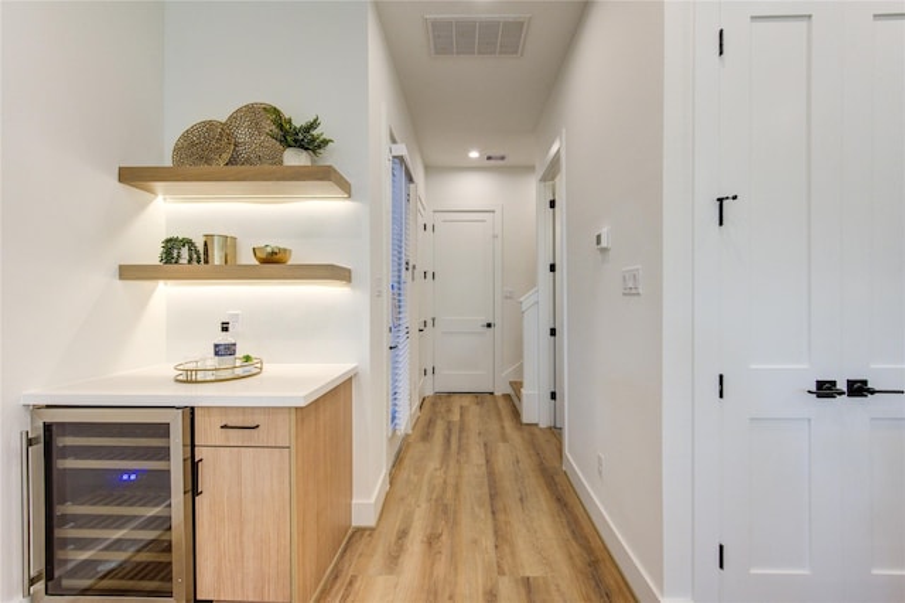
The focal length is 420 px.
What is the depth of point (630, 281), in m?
1.825
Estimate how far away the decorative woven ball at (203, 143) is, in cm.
211.1
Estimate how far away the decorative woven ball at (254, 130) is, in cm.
215.8
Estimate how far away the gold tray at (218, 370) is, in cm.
183.5
